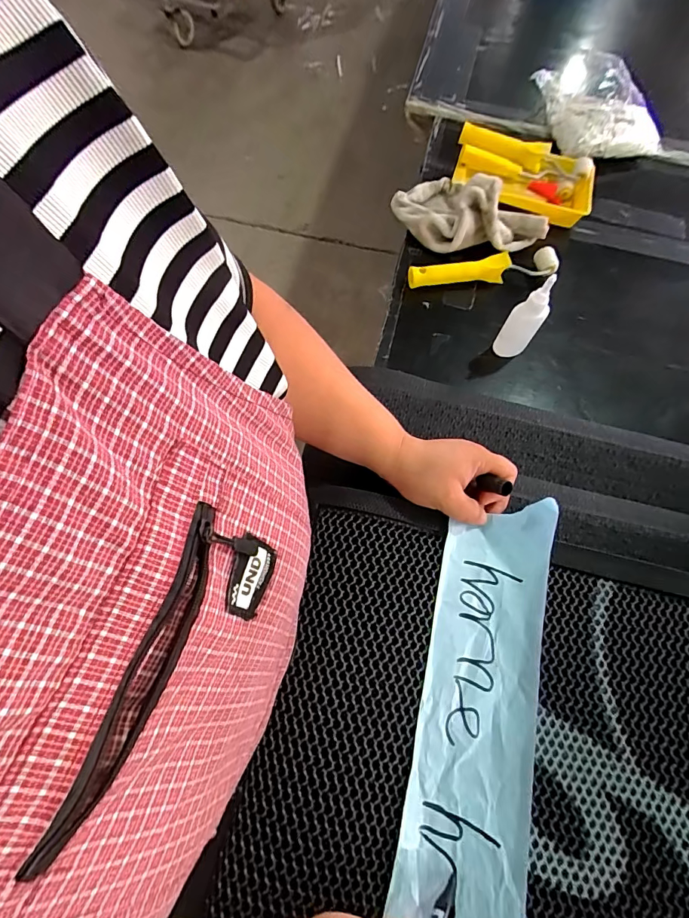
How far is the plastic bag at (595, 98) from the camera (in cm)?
67.9
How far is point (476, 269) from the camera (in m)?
0.57
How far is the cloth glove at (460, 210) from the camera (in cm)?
59.4
